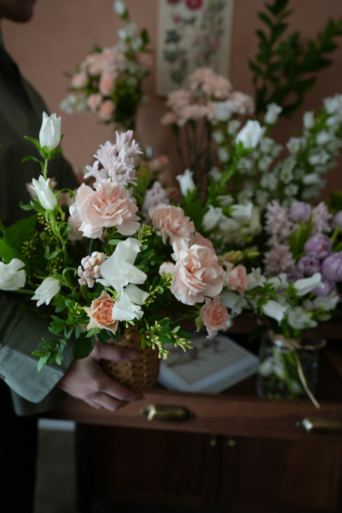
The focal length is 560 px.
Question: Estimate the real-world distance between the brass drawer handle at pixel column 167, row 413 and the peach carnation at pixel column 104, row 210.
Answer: It's about 19.1 inches.

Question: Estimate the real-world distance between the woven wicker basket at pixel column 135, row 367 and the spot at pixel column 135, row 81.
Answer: It's about 30.8 inches.

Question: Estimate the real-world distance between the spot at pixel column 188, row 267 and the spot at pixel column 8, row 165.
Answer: It's about 15.1 inches.

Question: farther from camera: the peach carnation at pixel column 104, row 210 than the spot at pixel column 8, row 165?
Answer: No.

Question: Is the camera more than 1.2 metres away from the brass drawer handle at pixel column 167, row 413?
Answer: No.

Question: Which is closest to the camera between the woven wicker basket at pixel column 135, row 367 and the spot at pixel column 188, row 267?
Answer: The spot at pixel column 188, row 267 is closer to the camera.

